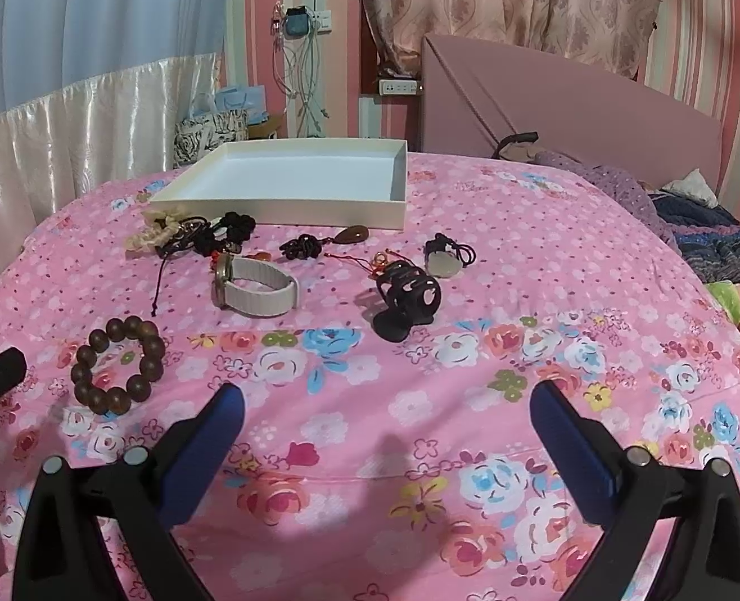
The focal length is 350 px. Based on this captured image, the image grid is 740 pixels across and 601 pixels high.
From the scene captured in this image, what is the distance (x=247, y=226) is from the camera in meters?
0.365

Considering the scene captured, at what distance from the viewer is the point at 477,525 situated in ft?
0.506

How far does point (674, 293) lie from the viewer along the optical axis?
28.5 centimetres

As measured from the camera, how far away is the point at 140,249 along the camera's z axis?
13.45 inches

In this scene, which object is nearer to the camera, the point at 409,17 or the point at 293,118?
the point at 409,17

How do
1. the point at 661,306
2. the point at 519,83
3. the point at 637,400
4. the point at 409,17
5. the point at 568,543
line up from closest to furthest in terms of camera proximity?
the point at 568,543 < the point at 637,400 < the point at 661,306 < the point at 409,17 < the point at 519,83

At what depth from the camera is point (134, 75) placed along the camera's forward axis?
55.6cm

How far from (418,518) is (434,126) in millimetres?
1244

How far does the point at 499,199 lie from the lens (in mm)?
416

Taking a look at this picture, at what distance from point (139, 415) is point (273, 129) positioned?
3.768 ft

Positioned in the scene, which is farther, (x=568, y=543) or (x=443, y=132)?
(x=443, y=132)

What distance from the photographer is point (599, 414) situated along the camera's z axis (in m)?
0.196

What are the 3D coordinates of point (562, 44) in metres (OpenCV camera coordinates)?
(0.794, -1.062, 0.978)

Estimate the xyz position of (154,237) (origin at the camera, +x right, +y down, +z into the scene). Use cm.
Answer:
(-25.5, -7.0, 34.6)

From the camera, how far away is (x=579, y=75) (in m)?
1.013

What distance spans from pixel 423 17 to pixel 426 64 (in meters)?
0.213

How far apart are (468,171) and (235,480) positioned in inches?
19.49

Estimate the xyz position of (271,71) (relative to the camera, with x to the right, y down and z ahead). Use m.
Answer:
(-0.392, -0.873, 1.081)

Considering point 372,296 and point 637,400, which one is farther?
point 372,296

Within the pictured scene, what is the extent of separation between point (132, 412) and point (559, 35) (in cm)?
168.0

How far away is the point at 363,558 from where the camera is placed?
14.2 centimetres

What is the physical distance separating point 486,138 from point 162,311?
1.252 metres

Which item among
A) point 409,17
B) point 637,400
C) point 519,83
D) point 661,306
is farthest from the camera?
point 519,83
